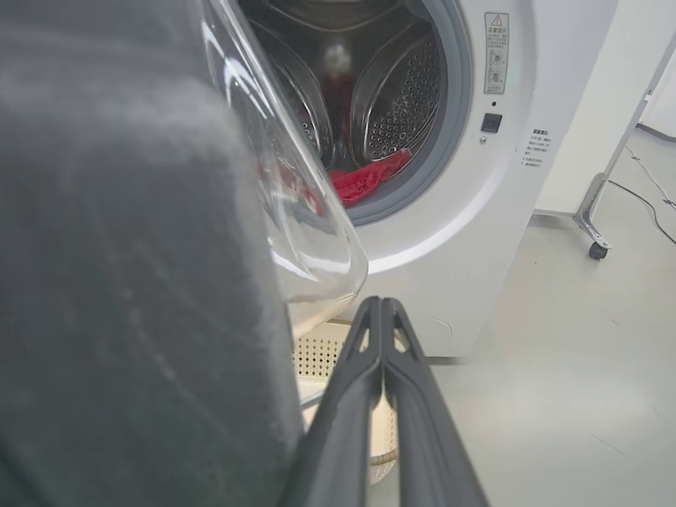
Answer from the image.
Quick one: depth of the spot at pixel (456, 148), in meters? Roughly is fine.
Estimated at 0.40 m.

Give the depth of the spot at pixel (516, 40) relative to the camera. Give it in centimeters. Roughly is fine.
33 cm, roughly.

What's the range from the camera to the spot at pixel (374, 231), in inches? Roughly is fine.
I'd say 19 in.

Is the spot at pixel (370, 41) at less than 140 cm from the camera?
yes

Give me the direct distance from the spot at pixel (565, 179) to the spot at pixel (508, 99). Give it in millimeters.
About 846 mm apart.

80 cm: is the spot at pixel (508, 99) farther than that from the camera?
no

